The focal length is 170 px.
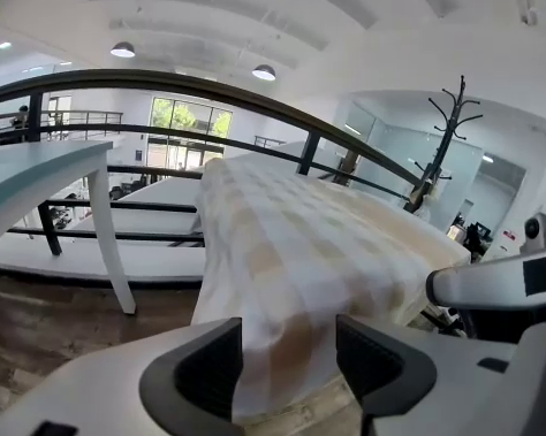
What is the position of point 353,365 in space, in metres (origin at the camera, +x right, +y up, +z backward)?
(0.038, -0.071, -0.062)

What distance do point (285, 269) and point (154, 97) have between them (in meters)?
7.34

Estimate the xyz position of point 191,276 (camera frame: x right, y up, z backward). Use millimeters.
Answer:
(-448, -313, -884)

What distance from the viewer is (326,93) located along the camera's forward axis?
3327 millimetres

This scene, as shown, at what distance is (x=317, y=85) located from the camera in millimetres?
3589

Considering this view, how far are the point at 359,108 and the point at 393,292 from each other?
4.55 meters

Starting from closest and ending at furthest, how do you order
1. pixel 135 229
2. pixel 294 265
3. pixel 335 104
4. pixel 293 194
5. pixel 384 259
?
pixel 294 265 < pixel 384 259 < pixel 293 194 < pixel 135 229 < pixel 335 104

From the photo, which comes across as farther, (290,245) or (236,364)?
(290,245)

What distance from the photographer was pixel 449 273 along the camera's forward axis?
0.07 meters

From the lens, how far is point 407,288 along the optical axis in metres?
0.15

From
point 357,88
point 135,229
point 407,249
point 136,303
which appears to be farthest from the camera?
point 357,88

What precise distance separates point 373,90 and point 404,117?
115.2cm

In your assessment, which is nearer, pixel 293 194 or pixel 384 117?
pixel 293 194

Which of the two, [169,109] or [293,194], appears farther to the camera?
[169,109]

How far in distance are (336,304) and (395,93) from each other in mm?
3318

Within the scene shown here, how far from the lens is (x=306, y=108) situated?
4036mm

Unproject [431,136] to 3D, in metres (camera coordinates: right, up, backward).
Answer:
(3.218, 1.809, -2.664)

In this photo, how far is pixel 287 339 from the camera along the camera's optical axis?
0.279ft

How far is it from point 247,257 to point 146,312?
938 millimetres

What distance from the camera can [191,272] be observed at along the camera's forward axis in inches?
35.67

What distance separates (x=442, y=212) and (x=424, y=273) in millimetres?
3936

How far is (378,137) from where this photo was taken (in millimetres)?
3839

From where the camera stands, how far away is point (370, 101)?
2.88 m
